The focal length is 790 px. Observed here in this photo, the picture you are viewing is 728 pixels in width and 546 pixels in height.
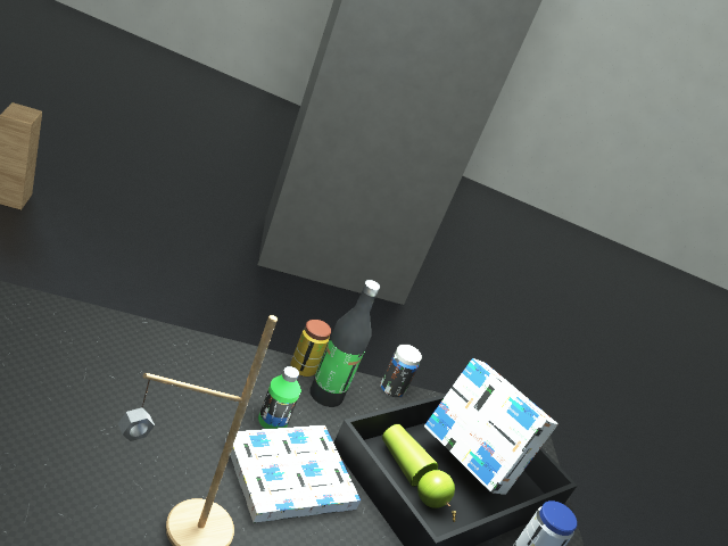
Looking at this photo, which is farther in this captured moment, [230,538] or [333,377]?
[333,377]

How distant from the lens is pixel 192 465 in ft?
4.686

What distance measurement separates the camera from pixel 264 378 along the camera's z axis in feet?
5.532

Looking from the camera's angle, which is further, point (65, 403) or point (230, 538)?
point (65, 403)

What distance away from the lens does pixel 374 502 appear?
1.500 meters

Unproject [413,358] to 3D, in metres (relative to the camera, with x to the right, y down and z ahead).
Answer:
(0.107, 0.188, 1.729)

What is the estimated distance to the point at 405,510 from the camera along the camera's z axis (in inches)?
56.38

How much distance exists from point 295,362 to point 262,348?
62.4cm

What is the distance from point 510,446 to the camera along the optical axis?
1525 millimetres

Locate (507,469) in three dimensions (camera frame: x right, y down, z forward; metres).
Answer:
(0.273, 0.373, 1.516)

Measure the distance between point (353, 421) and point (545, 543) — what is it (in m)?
0.415

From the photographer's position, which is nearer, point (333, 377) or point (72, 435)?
point (72, 435)

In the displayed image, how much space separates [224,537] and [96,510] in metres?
0.216

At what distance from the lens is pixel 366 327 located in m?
1.590

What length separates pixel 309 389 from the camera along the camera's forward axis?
170.5cm

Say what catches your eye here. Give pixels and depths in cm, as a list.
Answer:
- cup (408,454): 155.9 cm
- nut (135,424): 104.1 cm
- jar (548,527): 142.0 cm

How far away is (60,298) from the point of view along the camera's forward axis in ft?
5.489

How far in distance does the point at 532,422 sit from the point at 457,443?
0.165 m
